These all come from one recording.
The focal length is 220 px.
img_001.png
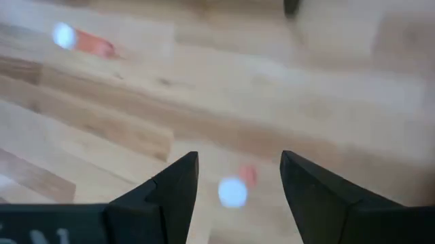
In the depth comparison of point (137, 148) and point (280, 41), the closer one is point (280, 41).
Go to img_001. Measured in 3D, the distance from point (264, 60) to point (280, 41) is 2.7 centimetres.
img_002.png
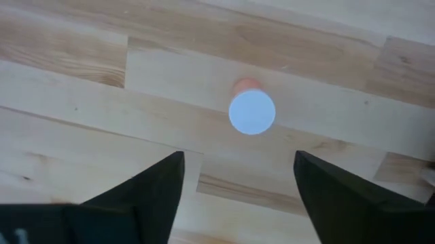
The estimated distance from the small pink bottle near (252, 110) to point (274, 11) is 8.8 centimetres.
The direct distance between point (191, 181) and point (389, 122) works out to 18.5 centimetres.
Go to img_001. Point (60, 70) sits 38.4 centimetres from the camera.
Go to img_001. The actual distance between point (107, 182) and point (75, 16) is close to 28.9 centimetres.
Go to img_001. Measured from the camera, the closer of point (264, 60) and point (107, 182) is point (264, 60).
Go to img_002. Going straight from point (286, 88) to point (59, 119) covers 21.6 centimetres.
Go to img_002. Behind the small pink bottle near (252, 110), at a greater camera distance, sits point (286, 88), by 5.3 centimetres.
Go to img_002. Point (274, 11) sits 16.5 centimetres from the camera.
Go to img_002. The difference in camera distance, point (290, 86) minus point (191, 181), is -3.9 centimetres.
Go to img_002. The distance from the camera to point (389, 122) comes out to 18.3 centimetres.
